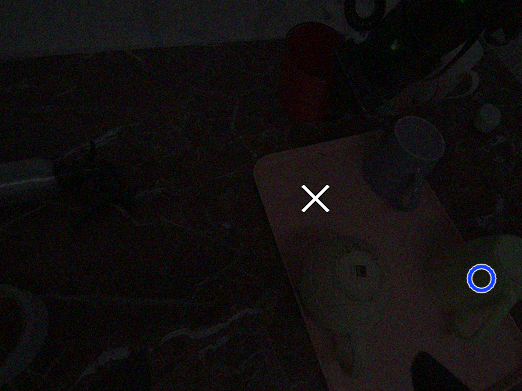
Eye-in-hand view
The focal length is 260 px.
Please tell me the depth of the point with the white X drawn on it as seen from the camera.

The point with the white X drawn on it sits about 39.4 cm away.

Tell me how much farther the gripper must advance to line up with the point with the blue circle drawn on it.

Still 16.6 cm.

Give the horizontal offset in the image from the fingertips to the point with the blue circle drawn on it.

Looks like 22.1 cm right.

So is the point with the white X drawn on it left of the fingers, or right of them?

Hmm, right.

